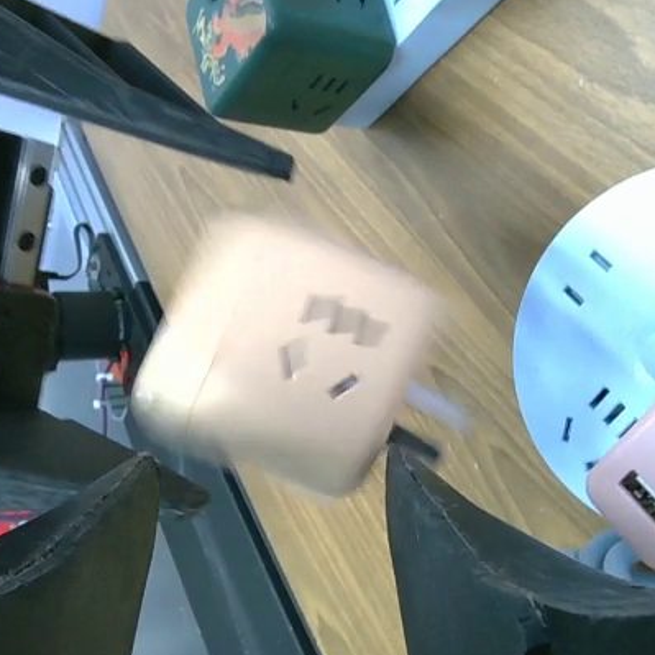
Question: From the camera's view, which way, left or right, would the gripper need to slide to meet the white power strip at x=430, y=15?
Answer: right

Question: Camera's-eye view: which sideways move, left or right, would carry the gripper clear of the white power strip at x=430, y=15?
Answer: left

